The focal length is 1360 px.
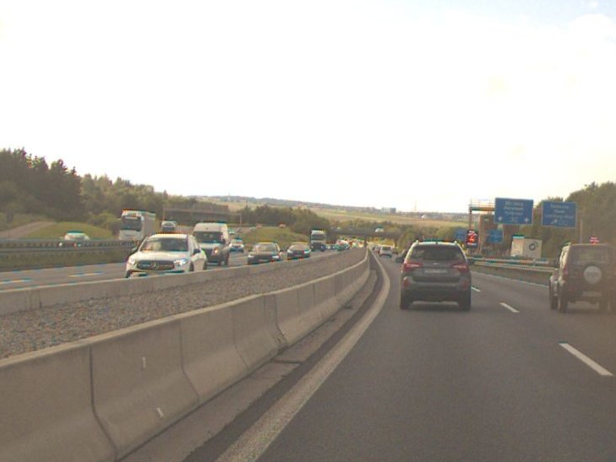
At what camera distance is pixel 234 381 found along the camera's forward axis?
15.7m

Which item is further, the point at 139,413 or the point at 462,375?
the point at 462,375

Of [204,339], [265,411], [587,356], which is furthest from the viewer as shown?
[587,356]

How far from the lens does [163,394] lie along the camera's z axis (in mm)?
12127

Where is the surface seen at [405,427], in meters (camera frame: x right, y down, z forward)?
(0.84, 1.64, 11.88)

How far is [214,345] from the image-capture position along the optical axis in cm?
1533

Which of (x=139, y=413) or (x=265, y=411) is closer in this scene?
(x=139, y=413)

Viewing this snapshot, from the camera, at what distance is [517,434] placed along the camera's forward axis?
11340 millimetres

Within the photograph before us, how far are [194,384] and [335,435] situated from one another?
251 centimetres

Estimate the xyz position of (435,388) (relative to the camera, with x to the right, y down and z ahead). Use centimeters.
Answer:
(142, 168, 1518)

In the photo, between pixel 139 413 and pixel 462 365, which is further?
pixel 462 365

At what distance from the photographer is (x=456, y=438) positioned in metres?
11.2

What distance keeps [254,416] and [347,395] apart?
2068 mm

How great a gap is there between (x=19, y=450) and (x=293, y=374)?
9.00 meters

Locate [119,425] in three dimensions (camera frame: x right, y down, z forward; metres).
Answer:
(-1.39, 1.39, 10.45)

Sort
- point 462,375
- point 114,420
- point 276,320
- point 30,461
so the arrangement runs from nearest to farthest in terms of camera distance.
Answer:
point 30,461
point 114,420
point 462,375
point 276,320

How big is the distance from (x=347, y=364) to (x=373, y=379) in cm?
204

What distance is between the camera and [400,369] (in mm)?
17796

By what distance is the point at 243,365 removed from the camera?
54.4ft

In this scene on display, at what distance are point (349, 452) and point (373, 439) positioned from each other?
422 millimetres

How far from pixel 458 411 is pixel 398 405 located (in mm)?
663

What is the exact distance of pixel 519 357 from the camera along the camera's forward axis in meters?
19.5

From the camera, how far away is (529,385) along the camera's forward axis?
15494mm
